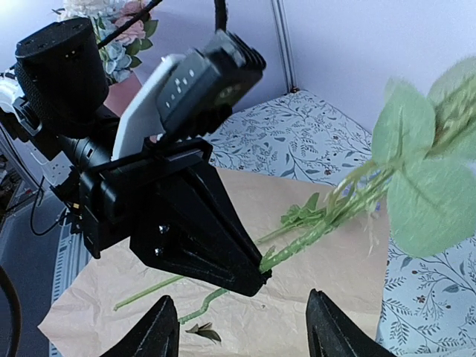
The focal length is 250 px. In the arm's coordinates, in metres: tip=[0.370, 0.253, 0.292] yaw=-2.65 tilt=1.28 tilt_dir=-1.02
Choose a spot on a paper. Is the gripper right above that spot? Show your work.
Paper: pixel (263, 325)
Where the gripper would land: below the image
Error right in the image: about -0.030 m
Error up in the image: about 0.063 m
Image right, in the arm's axes = (cos(yaw), sin(yaw)) = (cos(-2.65), sin(-2.65)) = (-0.882, -0.472)
Image up, in the arm's axes = (-sin(yaw), cos(yaw)) = (0.472, -0.882)
Move = error right * image right + error up * image up = -0.030 * (-0.882, -0.472) + 0.063 * (0.472, -0.882) = (0.056, -0.041) m
Goal = tip + move = (0.370, 0.253) + (0.056, -0.041) = (0.426, 0.212) m
Distance to move = sqrt(0.056^2 + (-0.041)^2) = 0.069 m
Lined up (within 0.02 m)? 0.069 >= 0.02, so no
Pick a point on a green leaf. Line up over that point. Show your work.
Green leaf: pixel (432, 202)
Where the gripper would land: below the image
Error right in the image: about 0.066 m
Error up in the image: about 0.003 m
Image right, in the arm's axes = (cos(yaw), sin(yaw)) = (cos(-2.65), sin(-2.65)) = (-0.882, -0.472)
Image up, in the arm's axes = (-sin(yaw), cos(yaw)) = (0.472, -0.882)
Move = error right * image right + error up * image up = 0.066 * (-0.882, -0.472) + 0.003 * (0.472, -0.882) = (-0.057, -0.034) m
Goal = tip + move = (0.370, 0.253) + (-0.057, -0.034) = (0.313, 0.219) m
Distance to move = sqrt((-0.057)^2 + (-0.034)^2) = 0.066 m
Lined up before the move (within 0.02 m)? 0.066 >= 0.02, so no
